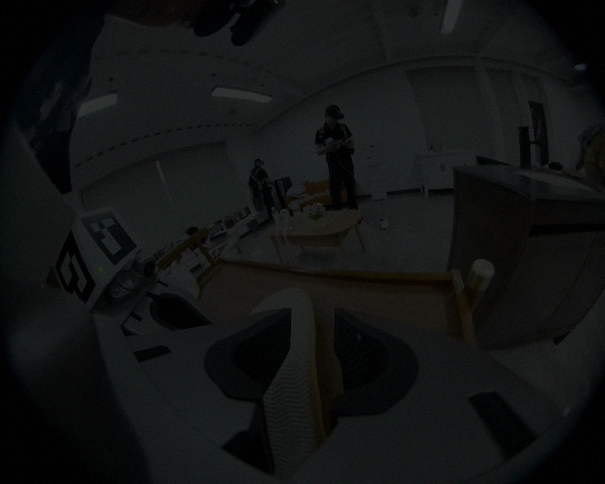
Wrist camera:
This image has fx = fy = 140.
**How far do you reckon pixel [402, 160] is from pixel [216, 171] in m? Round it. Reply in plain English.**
The distance from pixel [402, 160] to pixel [216, 171] is 4.1 meters.

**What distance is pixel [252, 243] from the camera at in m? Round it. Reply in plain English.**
The camera sees pixel [252, 243] at a depth of 2.8 meters.

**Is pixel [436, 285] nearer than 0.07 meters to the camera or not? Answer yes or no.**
No

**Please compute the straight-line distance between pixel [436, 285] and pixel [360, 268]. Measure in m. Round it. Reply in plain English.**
The 3D distance between pixel [436, 285] and pixel [360, 268] comes to 1.1 meters.

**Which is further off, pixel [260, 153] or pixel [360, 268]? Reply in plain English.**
Comparing pixel [260, 153] with pixel [360, 268], the object at greater depth is pixel [260, 153].

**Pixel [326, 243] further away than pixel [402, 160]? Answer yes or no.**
No

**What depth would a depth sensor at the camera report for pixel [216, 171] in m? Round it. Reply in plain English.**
Pixel [216, 171] appears at a camera distance of 2.9 meters.

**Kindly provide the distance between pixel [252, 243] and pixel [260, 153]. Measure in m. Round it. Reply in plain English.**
The distance from pixel [252, 243] to pixel [260, 153] is 2.7 meters.

